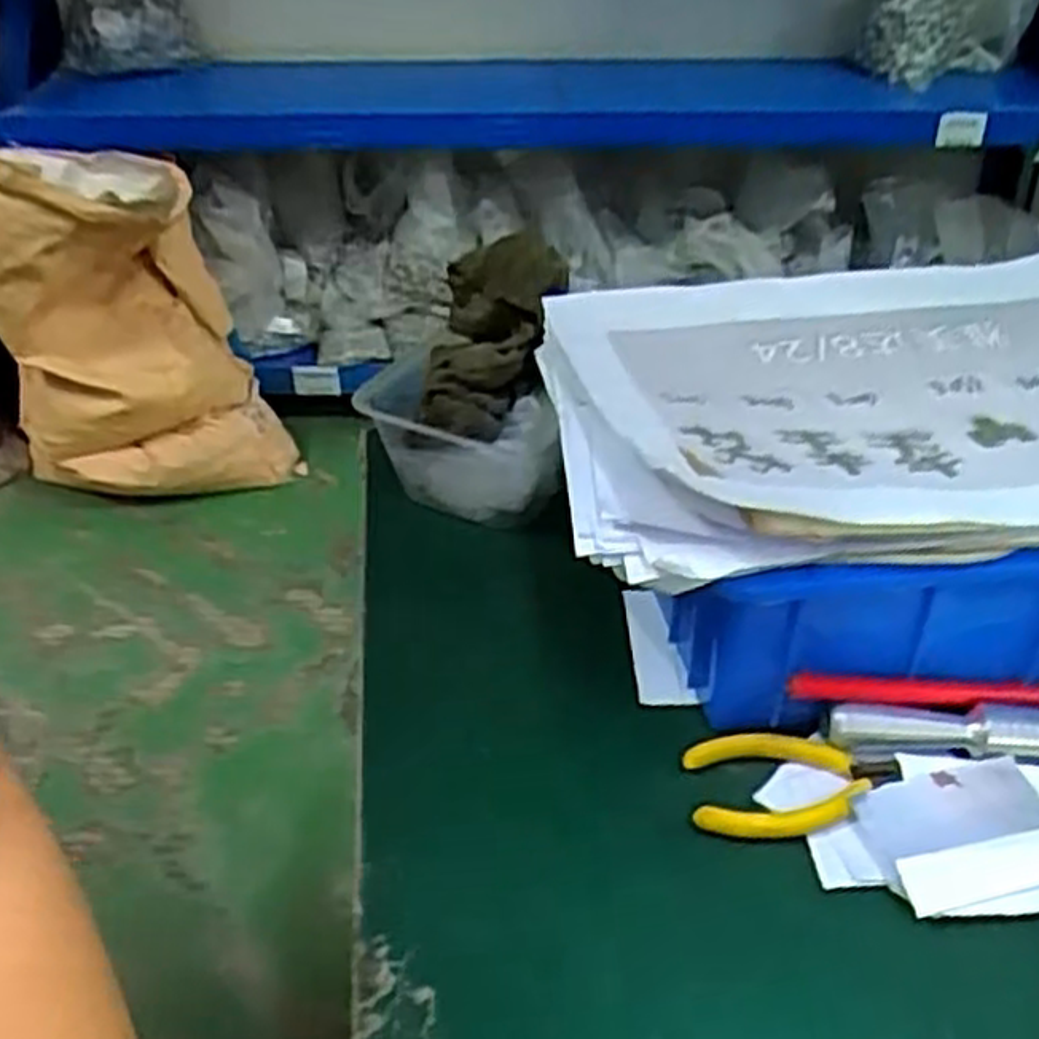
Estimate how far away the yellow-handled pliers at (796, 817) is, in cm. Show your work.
Edges: (682, 767), (891, 767)
True size parallel to the image plane ≈ 7.9 cm
Apparent size = 891 - 682 = 209 px
Focal length ≈ 1110 px
Depth = focal length × true size / apparent size = 1110 × 7.9 / 209 = 42.0 cm
